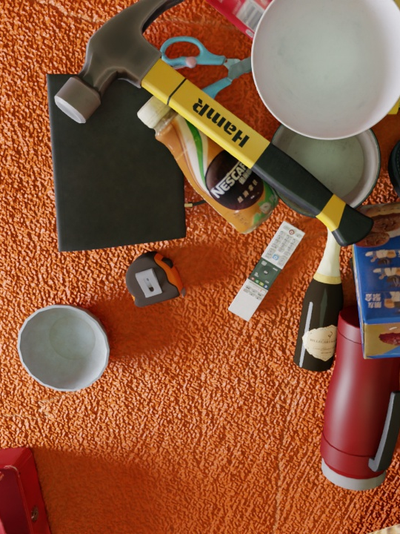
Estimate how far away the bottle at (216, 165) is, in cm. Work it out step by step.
Edge pixels: (141, 107), (265, 220)
Actual size ≈ 17.3 cm
Size in the image = √((265 − 141)² + (220 − 107)²) = 168 px
Focal length ≈ 680 px
Distance = focal length × actual size / size in the image = 680 × 17.3 / 168 = 70.0 cm
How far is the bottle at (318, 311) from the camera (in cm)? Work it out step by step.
Edge pixels: (334, 237), (310, 370)
Actual size ≈ 15.2 cm
Size in the image = √((334 − 310)² + (370 − 237)²) = 135 px
Distance = focal length × actual size / size in the image = 680 × 15.2 / 135 = 76.6 cm
